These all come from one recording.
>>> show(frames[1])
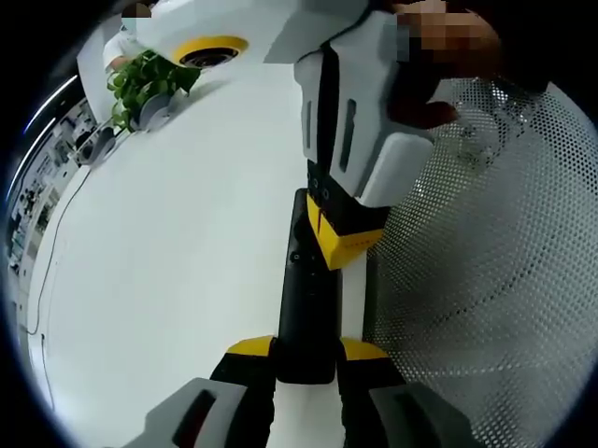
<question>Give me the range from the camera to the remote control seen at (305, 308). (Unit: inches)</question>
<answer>Approximately 4.5 in.</answer>
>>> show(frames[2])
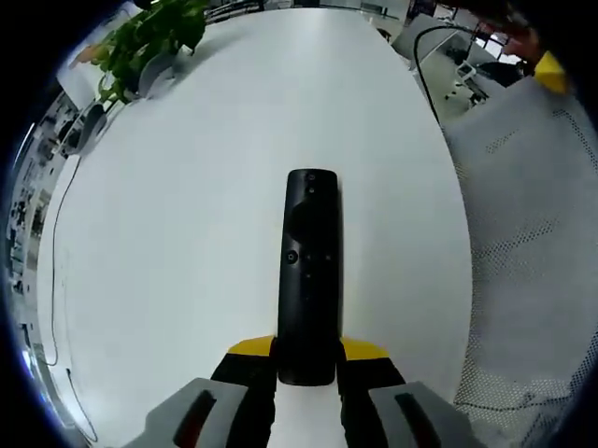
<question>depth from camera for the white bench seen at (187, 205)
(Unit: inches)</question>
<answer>Approximately 5.8 in.</answer>
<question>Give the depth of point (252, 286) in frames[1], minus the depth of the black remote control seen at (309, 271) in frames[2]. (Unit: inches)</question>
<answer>1.0 in.</answer>
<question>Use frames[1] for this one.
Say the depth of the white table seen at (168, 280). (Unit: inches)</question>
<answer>Approximately 5.5 in.</answer>
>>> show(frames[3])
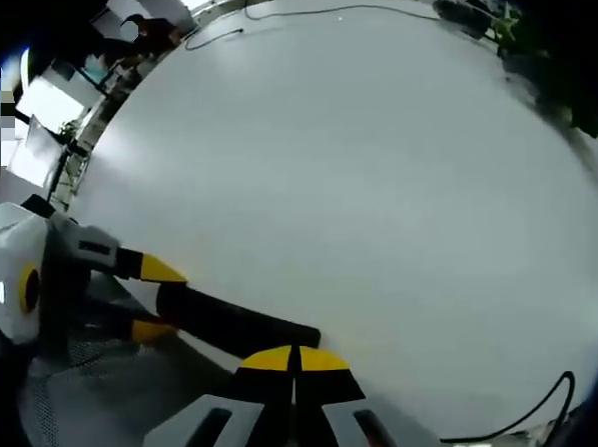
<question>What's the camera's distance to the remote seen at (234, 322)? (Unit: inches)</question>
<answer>Approximately 5.2 in.</answer>
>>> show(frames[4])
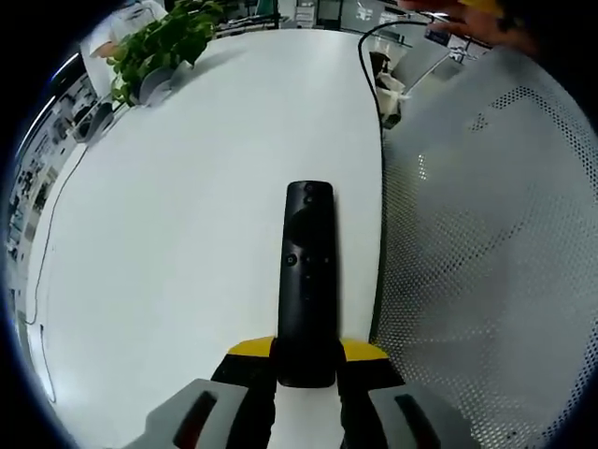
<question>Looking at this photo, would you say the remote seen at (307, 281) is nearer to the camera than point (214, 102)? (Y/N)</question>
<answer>Y.</answer>
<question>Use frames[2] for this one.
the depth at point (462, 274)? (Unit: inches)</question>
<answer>Approximately 5.1 in.</answer>
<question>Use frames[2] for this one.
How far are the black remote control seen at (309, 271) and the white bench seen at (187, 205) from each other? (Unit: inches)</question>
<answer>Approximately 4.8 in.</answer>
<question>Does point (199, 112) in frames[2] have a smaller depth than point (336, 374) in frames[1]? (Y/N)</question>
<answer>N.</answer>
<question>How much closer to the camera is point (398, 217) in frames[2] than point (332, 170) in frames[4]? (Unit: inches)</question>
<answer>1.3 in.</answer>
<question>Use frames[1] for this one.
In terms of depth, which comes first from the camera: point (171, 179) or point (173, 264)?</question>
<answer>Point (173, 264).</answer>
